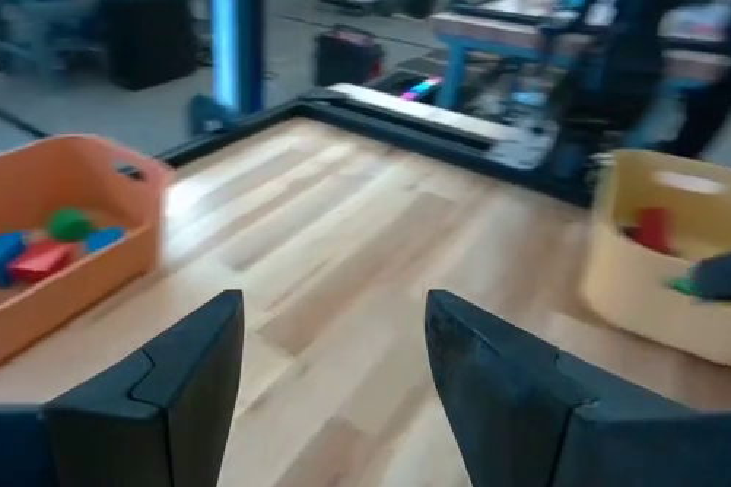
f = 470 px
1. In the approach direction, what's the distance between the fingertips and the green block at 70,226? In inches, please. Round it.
Approx. 11 inches.
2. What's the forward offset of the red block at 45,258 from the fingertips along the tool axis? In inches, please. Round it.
Looks like 9 inches.
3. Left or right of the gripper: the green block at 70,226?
I'm going with left.
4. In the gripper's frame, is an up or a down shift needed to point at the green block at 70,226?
Move the gripper down.
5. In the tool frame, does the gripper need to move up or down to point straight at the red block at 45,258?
Move the gripper down.
